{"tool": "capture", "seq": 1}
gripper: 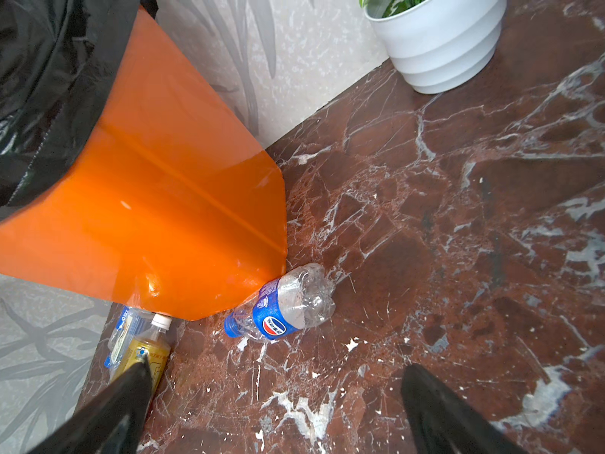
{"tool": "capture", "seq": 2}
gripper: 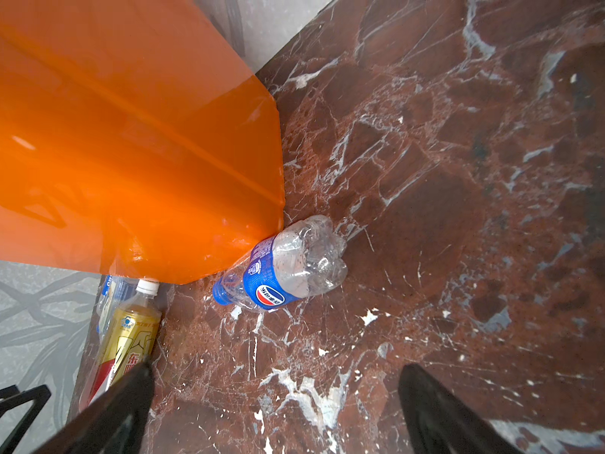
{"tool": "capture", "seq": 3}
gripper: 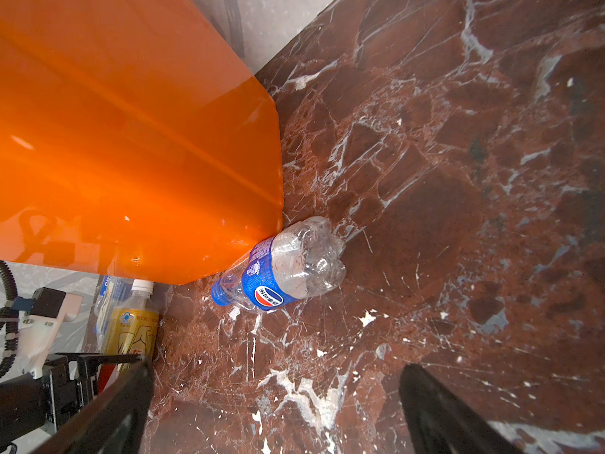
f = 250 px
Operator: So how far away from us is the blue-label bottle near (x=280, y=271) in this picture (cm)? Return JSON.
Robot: {"answer_cm": 20.9}
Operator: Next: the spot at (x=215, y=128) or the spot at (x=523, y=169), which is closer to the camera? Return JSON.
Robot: {"answer": "spot at (x=523, y=169)"}
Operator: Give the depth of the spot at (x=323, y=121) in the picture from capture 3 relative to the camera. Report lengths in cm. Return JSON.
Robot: {"answer_cm": 30.5}
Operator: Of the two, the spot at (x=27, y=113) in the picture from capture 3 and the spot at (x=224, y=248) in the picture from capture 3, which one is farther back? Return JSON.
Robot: {"answer": "spot at (x=224, y=248) in the picture from capture 3"}
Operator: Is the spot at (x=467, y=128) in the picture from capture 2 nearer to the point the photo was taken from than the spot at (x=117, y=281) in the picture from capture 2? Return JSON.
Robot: {"answer": true}
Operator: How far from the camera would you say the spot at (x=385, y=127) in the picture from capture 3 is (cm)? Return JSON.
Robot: {"answer_cm": 25.3}
